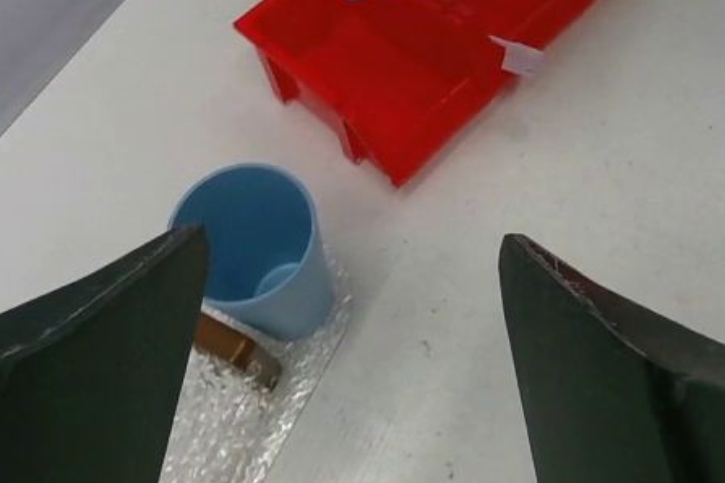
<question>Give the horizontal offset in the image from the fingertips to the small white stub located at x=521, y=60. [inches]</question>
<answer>Right by 4.5 inches</answer>
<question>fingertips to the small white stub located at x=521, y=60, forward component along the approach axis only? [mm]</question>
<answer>289 millimeters</answer>
